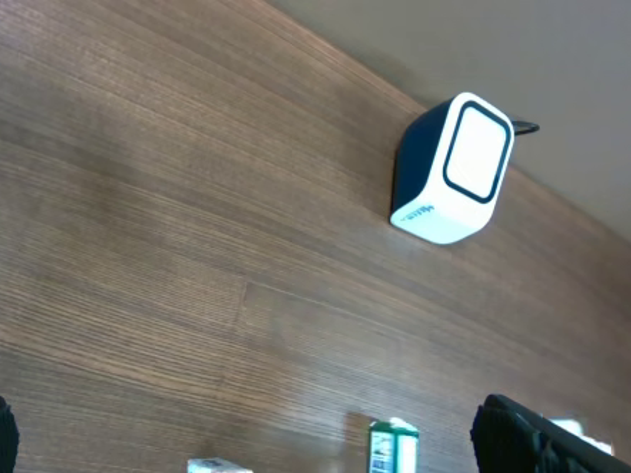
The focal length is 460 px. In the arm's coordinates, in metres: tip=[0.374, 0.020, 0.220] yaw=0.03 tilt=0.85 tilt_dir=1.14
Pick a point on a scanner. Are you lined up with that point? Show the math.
Scanner: pixel (449, 170)
Spot straight below the gripper: (80, 398)
Error right in the picture ≈ 0.289 m
Error up in the picture ≈ 0.200 m
Picture right, in the arm's axes = (cos(yaw), sin(yaw)) = (cos(0.03), sin(0.03)) = (1.000, 0.030)
Picture up, in the arm's axes = (-sin(yaw), cos(yaw)) = (-0.030, 1.000)
Move = error right * picture right + error up * picture up = 0.289 * (1.000, 0.030) + 0.200 * (-0.030, 1.000) = (0.283, 0.209) m
Goal = tip + move = (0.374, 0.020) + (0.283, 0.209) = (0.657, 0.229) m
Length of the move = sqrt(0.283^2 + 0.209^2) = 0.352 m
Lined up (within 0.02 m)? 0.352 >= 0.02, so no
